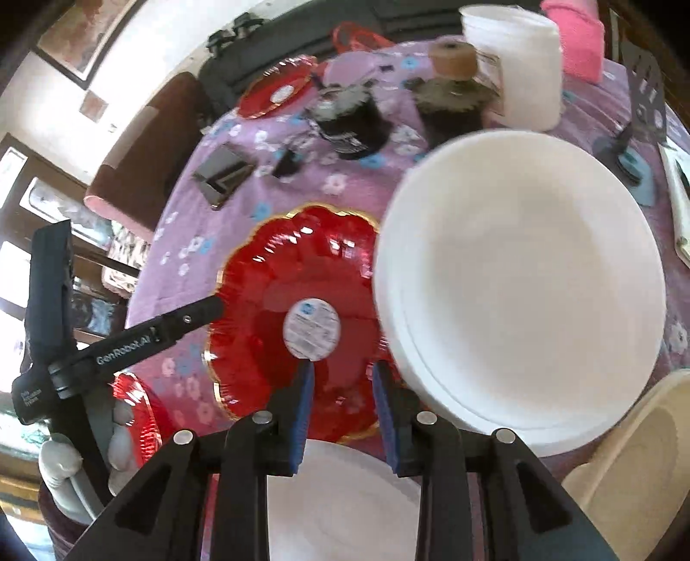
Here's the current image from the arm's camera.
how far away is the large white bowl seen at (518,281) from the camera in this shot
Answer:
12.2 centimeters
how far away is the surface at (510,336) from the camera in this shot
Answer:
11.6 centimeters
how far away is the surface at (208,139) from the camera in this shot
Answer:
40.5 centimeters
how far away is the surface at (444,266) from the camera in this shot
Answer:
11.8 centimeters
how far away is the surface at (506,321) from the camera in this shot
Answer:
11.9 centimeters
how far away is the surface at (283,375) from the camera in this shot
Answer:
17.9 centimeters
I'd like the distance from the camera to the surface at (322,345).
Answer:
17.4 centimeters
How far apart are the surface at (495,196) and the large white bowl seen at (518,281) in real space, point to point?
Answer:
4.8 centimeters
